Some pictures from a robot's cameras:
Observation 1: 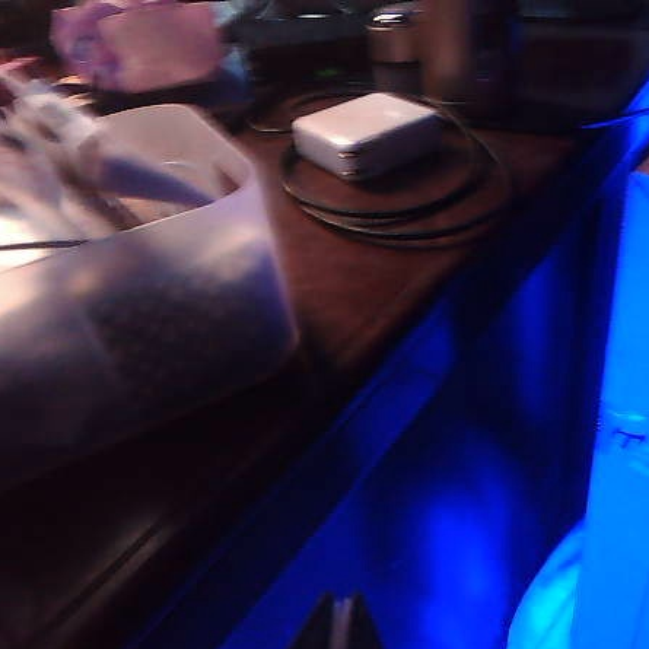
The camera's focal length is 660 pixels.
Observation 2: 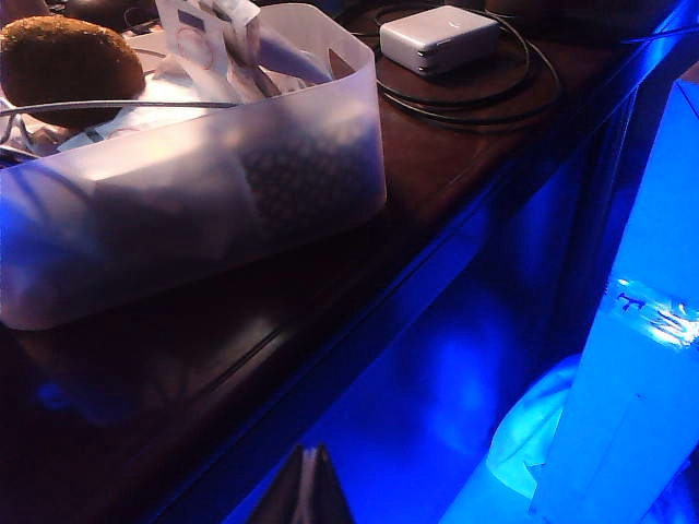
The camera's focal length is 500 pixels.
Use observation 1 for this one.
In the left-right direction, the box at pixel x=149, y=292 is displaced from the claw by 8.9 cm left.
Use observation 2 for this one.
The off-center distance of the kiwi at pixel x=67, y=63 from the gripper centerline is 14.5 cm left.
